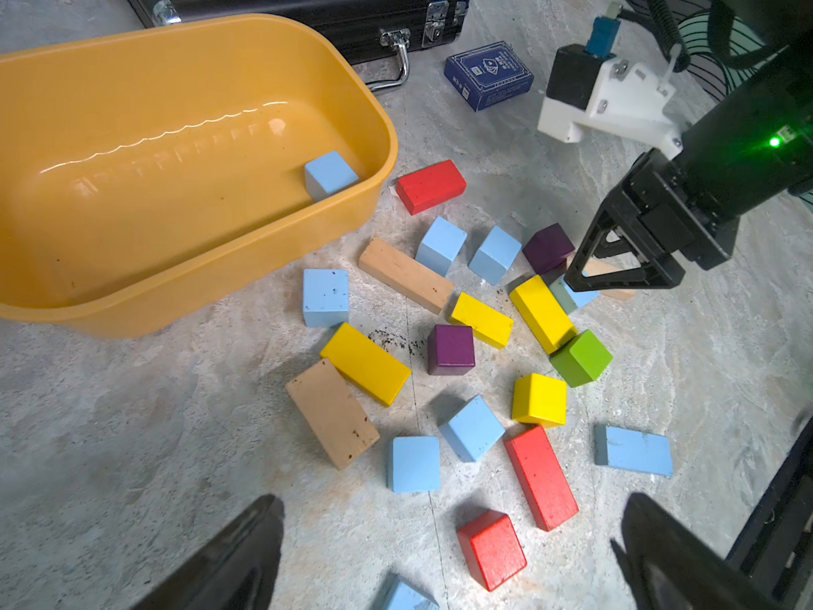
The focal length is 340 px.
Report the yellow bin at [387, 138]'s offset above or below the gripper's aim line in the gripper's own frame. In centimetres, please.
up by 8.0
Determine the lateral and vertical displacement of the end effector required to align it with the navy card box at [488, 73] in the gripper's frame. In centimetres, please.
right by 4.1, then up by 13.6
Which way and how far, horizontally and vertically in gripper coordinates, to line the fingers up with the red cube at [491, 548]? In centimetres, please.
right by 2.3, then down by 12.5
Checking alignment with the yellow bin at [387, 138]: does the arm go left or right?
left
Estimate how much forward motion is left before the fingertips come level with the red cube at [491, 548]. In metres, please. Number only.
0.061
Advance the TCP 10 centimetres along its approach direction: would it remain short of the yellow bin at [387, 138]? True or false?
true
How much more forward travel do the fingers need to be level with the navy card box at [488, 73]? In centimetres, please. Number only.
38.7
